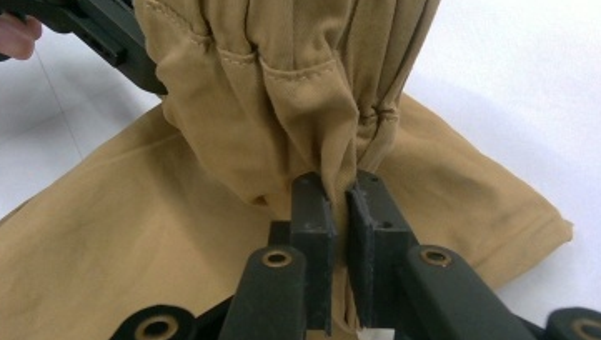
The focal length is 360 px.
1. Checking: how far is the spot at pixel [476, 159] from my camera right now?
I'd estimate 16.5 centimetres.
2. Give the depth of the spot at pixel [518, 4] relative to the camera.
24.9 centimetres from the camera.
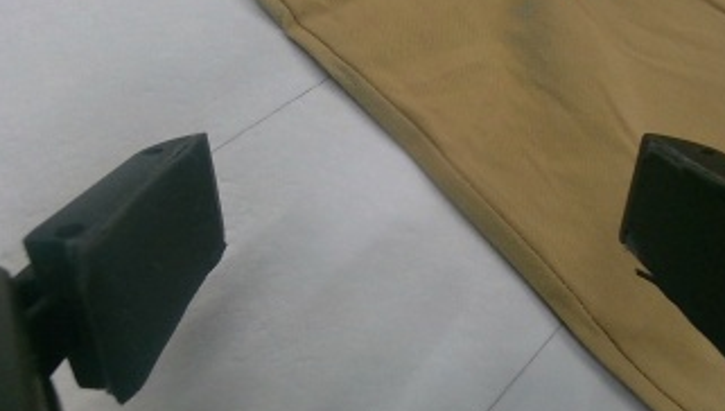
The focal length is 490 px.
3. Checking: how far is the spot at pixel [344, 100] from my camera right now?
I'd estimate 14.0 centimetres.
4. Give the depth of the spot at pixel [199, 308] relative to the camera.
11.2 centimetres from the camera.
